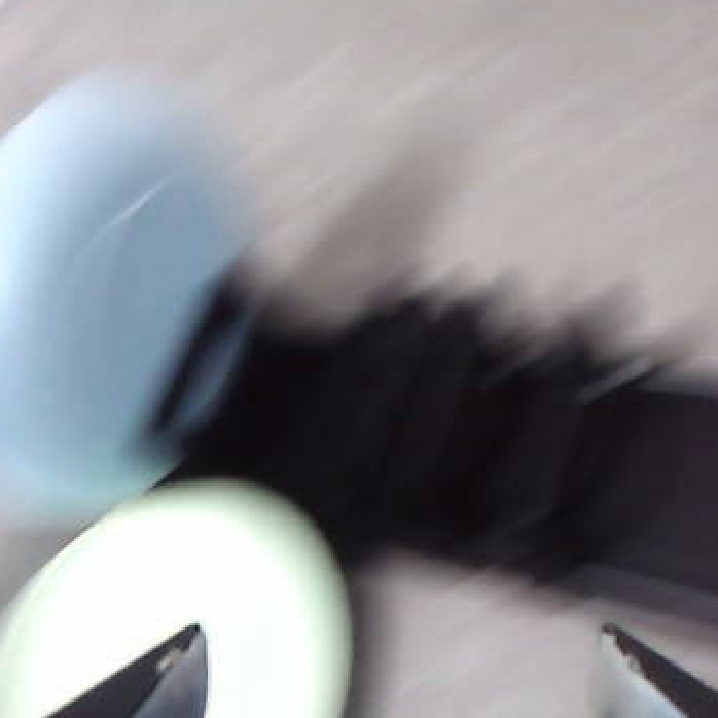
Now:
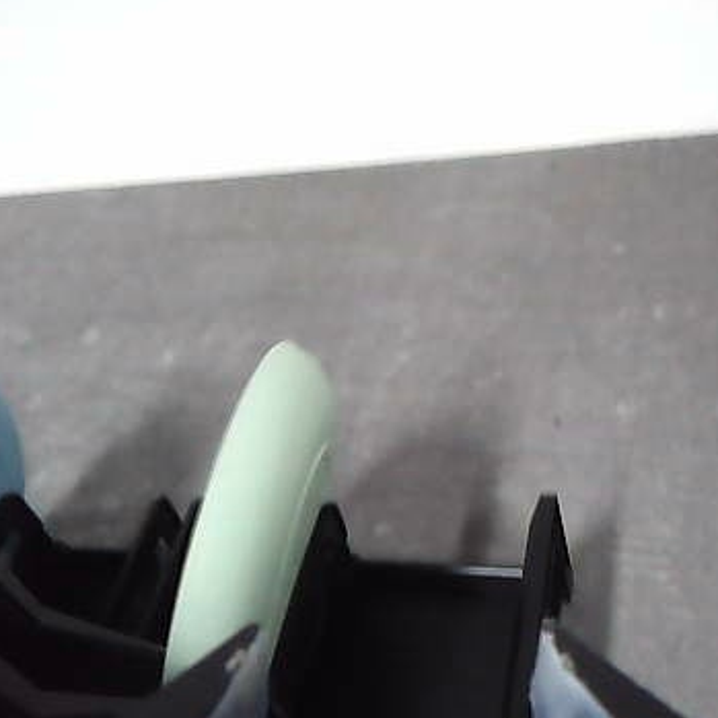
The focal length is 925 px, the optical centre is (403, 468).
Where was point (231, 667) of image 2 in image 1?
on the gripper
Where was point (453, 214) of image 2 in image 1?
out of view
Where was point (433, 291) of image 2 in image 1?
out of view
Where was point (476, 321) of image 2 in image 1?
out of view
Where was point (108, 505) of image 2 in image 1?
[358, 257]
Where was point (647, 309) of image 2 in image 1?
out of view
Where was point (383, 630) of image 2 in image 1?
[682, 438]
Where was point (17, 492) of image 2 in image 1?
[254, 252]
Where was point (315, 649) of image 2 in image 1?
[596, 457]
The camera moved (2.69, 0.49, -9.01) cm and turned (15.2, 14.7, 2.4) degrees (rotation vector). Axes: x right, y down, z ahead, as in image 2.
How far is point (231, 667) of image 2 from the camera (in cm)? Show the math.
Same point in image 1: it moves with the camera, so can't triangulate
Depth by eye: about 11.1 cm
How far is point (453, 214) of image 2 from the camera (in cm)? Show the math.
Same point in image 1: out of view, so can't triangulate
Depth by eye: about 70.7 cm
